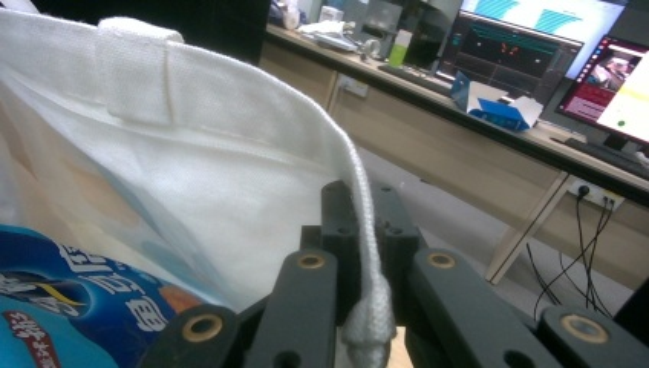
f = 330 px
Prompt: Is the spot at pixel (562, 244) less than 1.9 metres out from the lens? Format: JSON
Response: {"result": true}

Prompt: Is the spot at pixel (484, 233) less than 1.2 metres out from the lens? Format: JSON
Response: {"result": false}

Prompt: Is the spot at pixel (502, 114) less than 2.7 metres out from the lens? Format: JSON
Response: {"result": true}

Prompt: Is the spot at pixel (573, 78) less than 0.64 metres out from the lens? Format: JSON
Response: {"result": false}

Prompt: Is the spot at pixel (542, 298) less than 1 metre out from the lens? Format: JSON
Response: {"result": false}

Prompt: Is the spot at pixel (622, 149) less than 1 metre out from the lens? Format: JSON
Response: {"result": false}

Prompt: How far off is the spot at pixel (395, 175) from whoever took this picture, in metres? Format: JSON
Response: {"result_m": 2.48}

